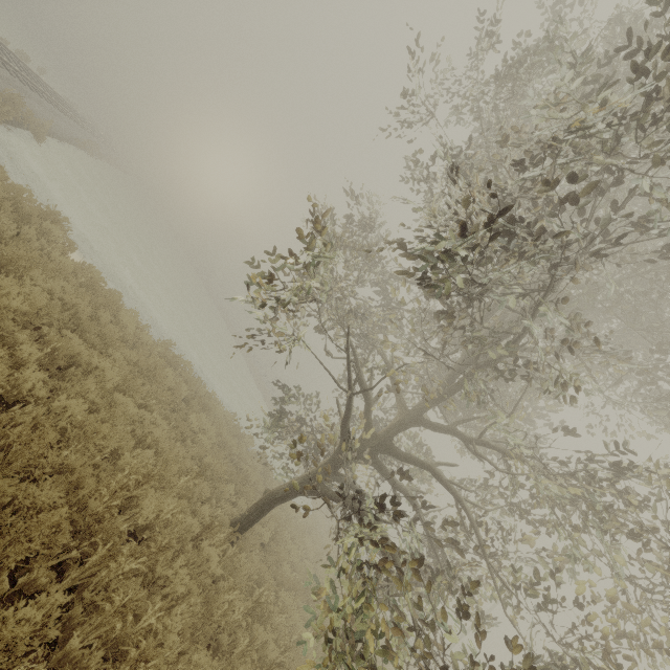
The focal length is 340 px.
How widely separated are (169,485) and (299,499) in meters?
15.9

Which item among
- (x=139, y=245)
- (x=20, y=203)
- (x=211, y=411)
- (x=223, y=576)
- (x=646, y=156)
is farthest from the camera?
(x=139, y=245)

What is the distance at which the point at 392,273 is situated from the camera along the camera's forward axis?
38.2ft

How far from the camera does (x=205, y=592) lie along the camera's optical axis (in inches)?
211

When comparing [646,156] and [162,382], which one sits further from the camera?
[162,382]

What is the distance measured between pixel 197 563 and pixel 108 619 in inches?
101

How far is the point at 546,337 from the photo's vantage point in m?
5.16

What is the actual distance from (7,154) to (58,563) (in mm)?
13383

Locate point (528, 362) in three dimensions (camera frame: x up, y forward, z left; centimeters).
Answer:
(-47, 572, -330)

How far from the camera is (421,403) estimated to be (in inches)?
334

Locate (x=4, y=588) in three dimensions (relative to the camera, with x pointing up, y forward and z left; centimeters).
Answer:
(-235, 310, 305)

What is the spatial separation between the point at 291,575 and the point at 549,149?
10994 millimetres

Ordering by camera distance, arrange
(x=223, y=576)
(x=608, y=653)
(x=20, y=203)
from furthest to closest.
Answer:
(x=20, y=203), (x=223, y=576), (x=608, y=653)

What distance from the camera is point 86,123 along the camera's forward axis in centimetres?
3353

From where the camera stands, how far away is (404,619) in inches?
168

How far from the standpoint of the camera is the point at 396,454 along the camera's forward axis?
25.7 ft

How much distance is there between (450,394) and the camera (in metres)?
7.93

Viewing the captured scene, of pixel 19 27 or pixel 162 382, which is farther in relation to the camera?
pixel 19 27

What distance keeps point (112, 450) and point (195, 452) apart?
9.07 ft

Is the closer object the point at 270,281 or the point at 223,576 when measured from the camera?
the point at 270,281

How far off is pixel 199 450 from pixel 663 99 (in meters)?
10.4

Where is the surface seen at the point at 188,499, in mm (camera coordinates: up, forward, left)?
(-3641, 7398, 3225)
